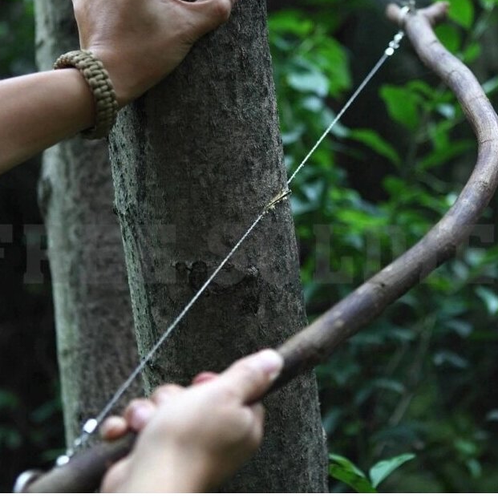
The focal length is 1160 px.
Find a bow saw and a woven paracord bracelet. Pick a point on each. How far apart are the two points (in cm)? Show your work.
Bow saw: at (379, 283), depth ≈ 93.5 cm
Woven paracord bracelet: at (97, 88), depth ≈ 99.7 cm
Offset across the image ≈ 28.7 cm
Depth offset = 99.7 - 93.5 = 6.2 cm
Distance = √(offset across the image² + depth offset²) = √(28.7² + 6.2²) = 29.4 cm
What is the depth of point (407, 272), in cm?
94.5
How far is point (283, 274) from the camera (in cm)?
106.6
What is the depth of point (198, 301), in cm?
103.7
